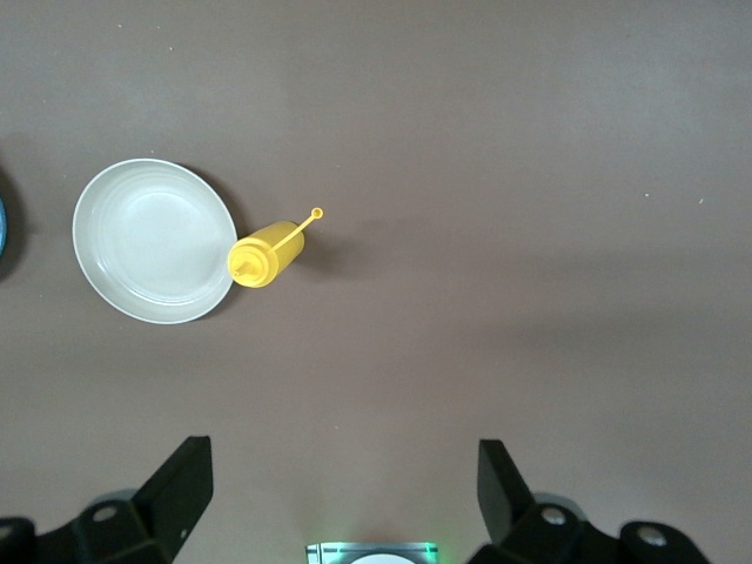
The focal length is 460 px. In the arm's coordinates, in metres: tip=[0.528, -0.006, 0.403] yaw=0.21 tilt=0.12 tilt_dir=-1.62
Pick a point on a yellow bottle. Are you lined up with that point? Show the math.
Yellow bottle: at (262, 253)
Where the gripper would land: (376, 256)
Error right in the image ≈ -0.099 m
Error up in the image ≈ 0.028 m
Image right, in the arm's axes = (cos(yaw), sin(yaw)) = (cos(0.21), sin(0.21)) = (0.978, 0.208)
Image up, in the arm's axes = (-sin(yaw), cos(yaw)) = (-0.208, 0.978)
Move = error right × image right + error up × image up = -0.099 × (0.978, 0.208) + 0.028 × (-0.208, 0.978) = (-0.103, 0.007) m
Goal = tip + move = (0.528, -0.006) + (-0.103, 0.007) = (0.425, 0.001) m
Length of the move = √((-0.103)² + 0.007²) = 0.103 m
Lined up (within 0.02 m)? 0.103 ≥ 0.02, so no
